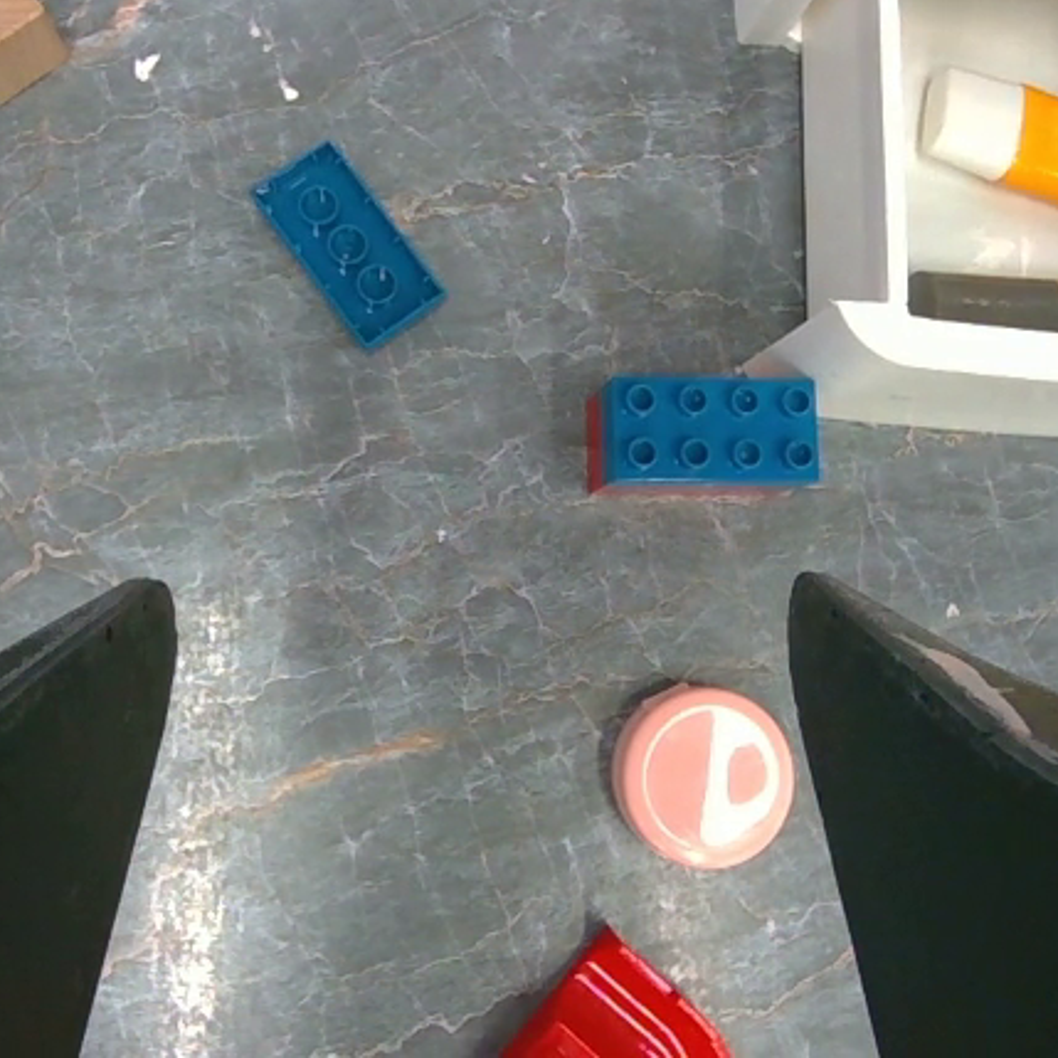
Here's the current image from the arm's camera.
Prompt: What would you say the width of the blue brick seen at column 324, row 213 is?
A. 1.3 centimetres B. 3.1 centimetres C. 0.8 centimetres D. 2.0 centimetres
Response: B

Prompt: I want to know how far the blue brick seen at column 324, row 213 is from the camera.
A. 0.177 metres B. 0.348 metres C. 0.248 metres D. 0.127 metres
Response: B

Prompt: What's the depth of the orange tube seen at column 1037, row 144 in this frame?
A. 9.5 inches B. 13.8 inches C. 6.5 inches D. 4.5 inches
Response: B

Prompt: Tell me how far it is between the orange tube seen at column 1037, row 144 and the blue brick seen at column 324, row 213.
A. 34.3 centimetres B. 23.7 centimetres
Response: B

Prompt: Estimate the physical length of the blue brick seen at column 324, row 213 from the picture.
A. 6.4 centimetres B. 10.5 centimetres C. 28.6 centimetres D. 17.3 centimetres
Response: A

